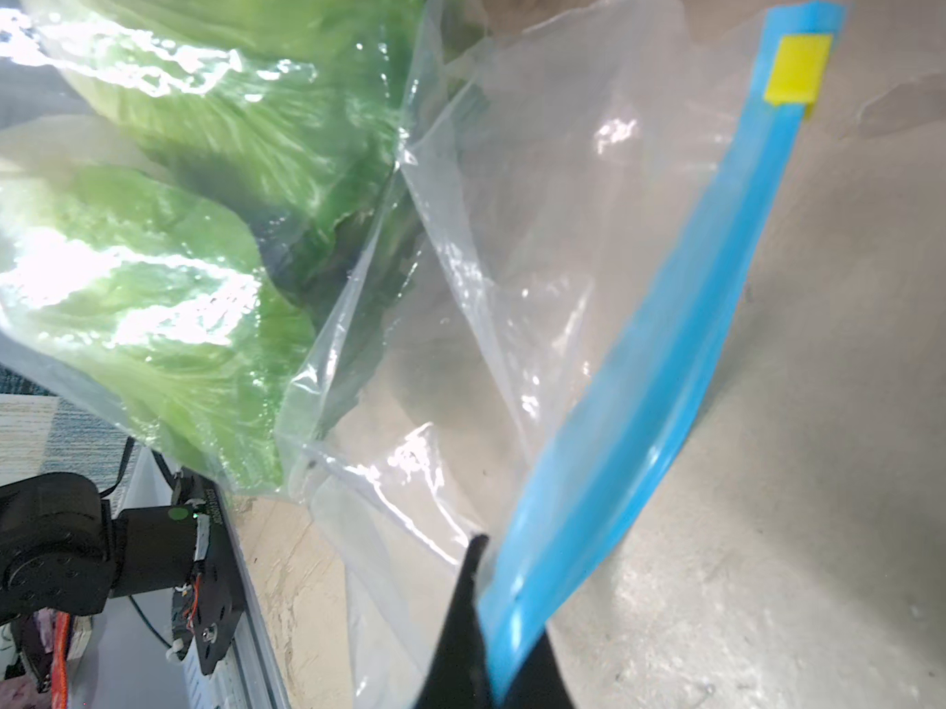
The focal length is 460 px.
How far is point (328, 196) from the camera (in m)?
0.135
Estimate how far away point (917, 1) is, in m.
0.131
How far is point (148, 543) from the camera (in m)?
0.379
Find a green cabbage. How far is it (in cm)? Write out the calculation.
Location: (108, 267)
Opposite edges: (79, 369), (206, 198)
Size in the image = √((206 - 79)² + (369 - 198)²) = 213 px
Real size ≈ 6.3 cm
Distance = focal length × real size / size in the image = 460 × 6.3 / 213 = 13.6 cm
